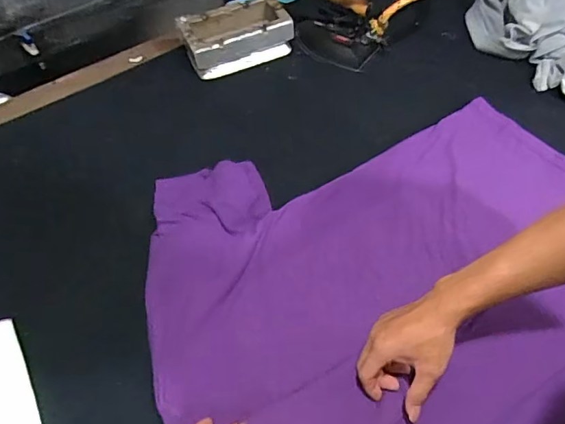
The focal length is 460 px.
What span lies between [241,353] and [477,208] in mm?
416

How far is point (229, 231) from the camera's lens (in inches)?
27.78

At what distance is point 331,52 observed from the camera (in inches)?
37.52

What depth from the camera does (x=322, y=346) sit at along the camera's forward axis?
0.631 meters

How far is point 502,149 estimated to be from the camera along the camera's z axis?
739mm

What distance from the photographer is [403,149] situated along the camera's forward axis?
0.767 meters

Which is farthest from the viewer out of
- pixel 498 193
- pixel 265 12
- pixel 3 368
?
pixel 265 12

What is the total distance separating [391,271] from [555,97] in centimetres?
48.5

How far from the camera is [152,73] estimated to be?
3.109ft

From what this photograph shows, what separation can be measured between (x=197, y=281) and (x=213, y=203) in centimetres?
13.4

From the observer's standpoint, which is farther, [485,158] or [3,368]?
[485,158]

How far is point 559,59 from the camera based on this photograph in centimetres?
85.6

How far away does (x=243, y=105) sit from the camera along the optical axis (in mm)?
946

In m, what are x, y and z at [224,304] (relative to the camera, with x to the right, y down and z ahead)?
(-0.080, 0.130, 0.648)

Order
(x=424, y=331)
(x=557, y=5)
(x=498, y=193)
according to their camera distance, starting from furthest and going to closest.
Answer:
(x=557, y=5) → (x=498, y=193) → (x=424, y=331)

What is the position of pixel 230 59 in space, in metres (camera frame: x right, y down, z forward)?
(-0.104, -0.314, 0.942)

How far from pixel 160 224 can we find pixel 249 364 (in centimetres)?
25.7

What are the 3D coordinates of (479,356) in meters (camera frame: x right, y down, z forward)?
(0.257, 0.187, 0.586)

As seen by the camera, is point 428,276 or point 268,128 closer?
point 428,276

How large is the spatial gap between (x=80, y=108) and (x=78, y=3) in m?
0.454

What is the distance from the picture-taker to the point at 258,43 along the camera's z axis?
3.079 feet

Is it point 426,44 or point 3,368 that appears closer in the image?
point 3,368

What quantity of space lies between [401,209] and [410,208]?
14 mm
